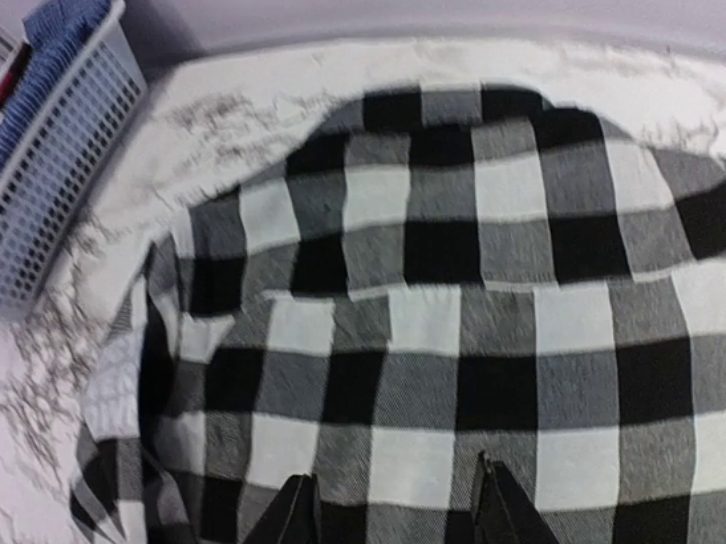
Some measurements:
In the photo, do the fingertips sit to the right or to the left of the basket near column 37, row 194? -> right
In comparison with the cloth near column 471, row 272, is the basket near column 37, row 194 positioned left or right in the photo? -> left
